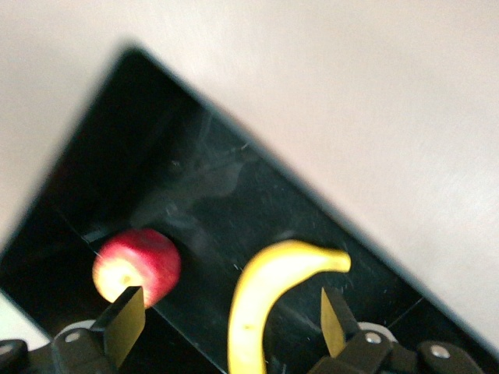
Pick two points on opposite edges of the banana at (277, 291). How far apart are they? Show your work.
Physical span ~ 13.5 cm
Edge pixels: (227, 354), (314, 246)
Span in pixels = sqrt((314 - 227)**2 + (354 - 246)**2) = 139 px
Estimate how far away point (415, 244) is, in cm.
27.3
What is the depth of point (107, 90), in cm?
21.8
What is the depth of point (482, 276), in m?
0.26
